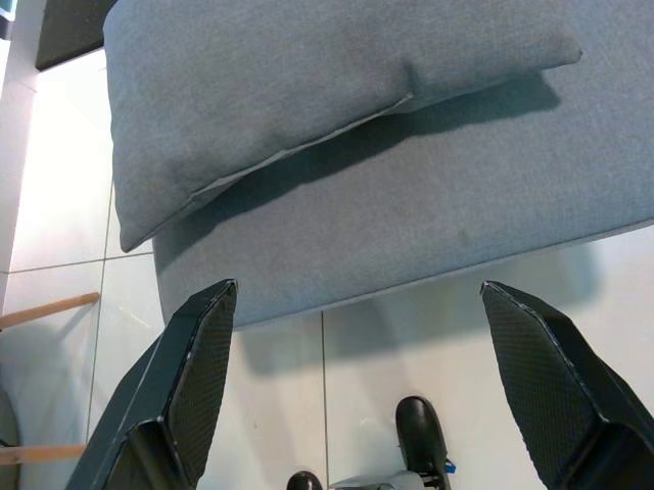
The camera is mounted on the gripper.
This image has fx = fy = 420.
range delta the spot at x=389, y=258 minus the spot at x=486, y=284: 255 mm
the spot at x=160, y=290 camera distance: 459 mm
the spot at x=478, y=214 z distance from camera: 342 mm
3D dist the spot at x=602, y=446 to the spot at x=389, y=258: 302 mm
